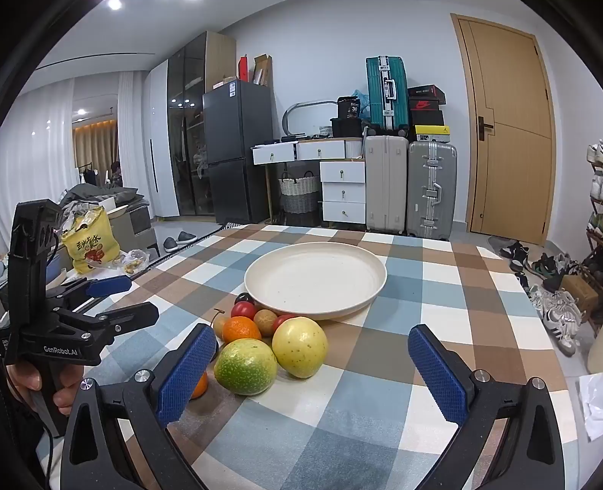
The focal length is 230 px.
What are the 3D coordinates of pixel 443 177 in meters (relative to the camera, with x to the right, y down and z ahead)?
(1.020, -0.515, 1.423)

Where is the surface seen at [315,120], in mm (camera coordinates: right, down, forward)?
(126, -1278, 2146)

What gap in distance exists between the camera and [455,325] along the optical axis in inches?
9.32

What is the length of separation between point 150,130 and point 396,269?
13.143 ft

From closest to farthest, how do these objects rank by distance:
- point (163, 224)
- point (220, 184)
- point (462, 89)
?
1. point (462, 89)
2. point (220, 184)
3. point (163, 224)

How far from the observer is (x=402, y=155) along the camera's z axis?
1.54 metres

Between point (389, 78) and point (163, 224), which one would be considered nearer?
point (389, 78)

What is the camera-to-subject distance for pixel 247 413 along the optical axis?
0.17 meters

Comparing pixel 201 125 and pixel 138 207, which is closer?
pixel 138 207

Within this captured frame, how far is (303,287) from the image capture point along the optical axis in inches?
14.02

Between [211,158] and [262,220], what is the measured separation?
924 millimetres

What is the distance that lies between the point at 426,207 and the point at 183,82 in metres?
3.28

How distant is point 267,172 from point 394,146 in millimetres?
1269

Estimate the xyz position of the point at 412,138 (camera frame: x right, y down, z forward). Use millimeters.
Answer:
(879, -876, 1593)

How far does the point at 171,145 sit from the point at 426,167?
10.423 ft

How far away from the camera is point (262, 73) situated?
6.945ft

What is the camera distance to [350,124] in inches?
67.54

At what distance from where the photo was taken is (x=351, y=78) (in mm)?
1818

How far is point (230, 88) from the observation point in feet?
6.21

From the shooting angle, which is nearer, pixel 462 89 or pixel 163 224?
pixel 462 89

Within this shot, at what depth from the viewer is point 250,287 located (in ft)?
1.09

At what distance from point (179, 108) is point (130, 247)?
231.9 centimetres

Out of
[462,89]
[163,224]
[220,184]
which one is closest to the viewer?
[462,89]
